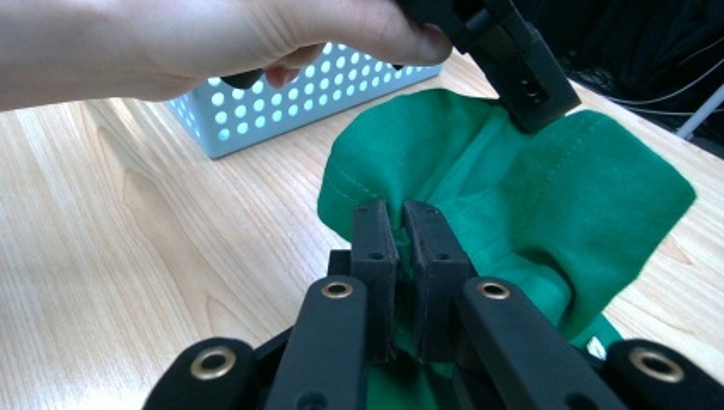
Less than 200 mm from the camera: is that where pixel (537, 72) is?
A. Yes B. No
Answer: A
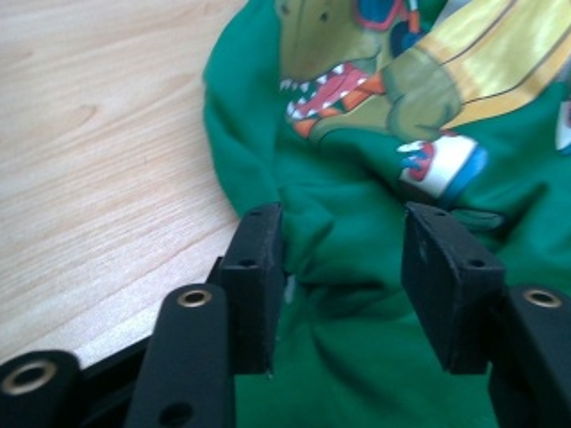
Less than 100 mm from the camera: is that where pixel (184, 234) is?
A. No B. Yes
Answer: A
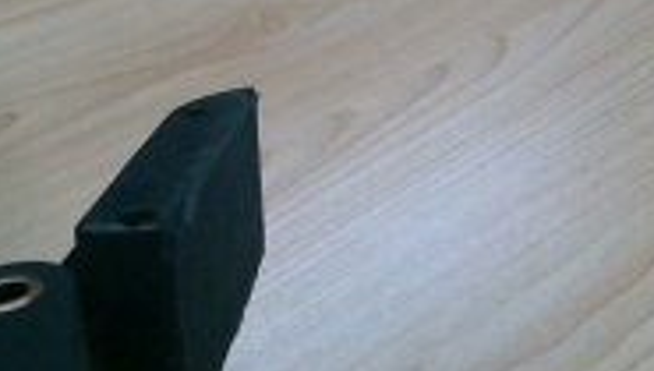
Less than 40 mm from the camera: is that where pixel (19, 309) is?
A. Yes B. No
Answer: B
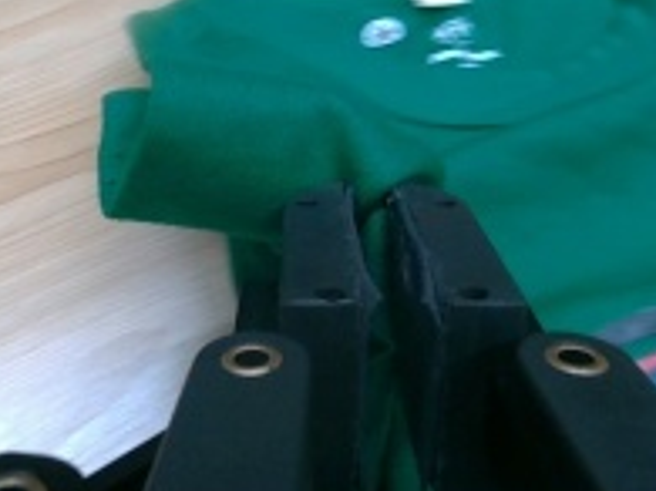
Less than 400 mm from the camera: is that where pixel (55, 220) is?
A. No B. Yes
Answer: B
